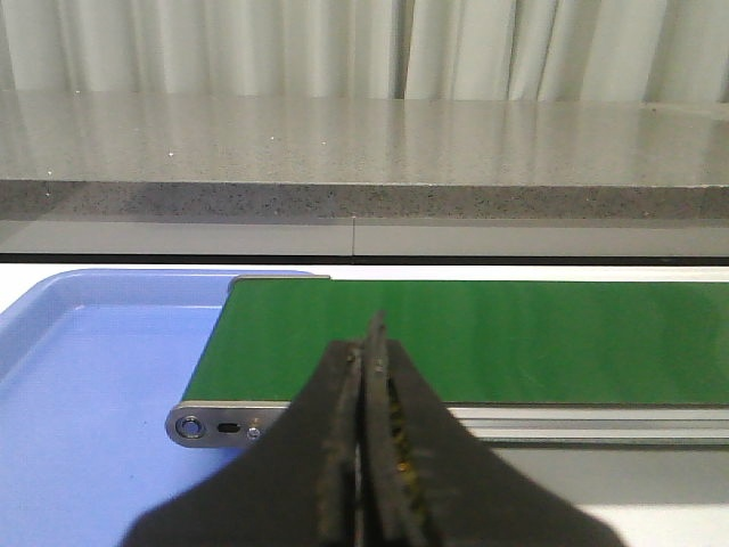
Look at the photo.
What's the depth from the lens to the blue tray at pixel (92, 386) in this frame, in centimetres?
41.2 centimetres.
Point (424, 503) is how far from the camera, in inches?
Maybe 2.5 inches.
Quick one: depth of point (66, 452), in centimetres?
It's roughly 35.1 centimetres from the lens.
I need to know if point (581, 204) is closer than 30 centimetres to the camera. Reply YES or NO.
NO
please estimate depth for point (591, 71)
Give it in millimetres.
Roughly 1142 millimetres.
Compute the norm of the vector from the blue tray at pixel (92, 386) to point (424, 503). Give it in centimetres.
My estimate is 41.0 centimetres.
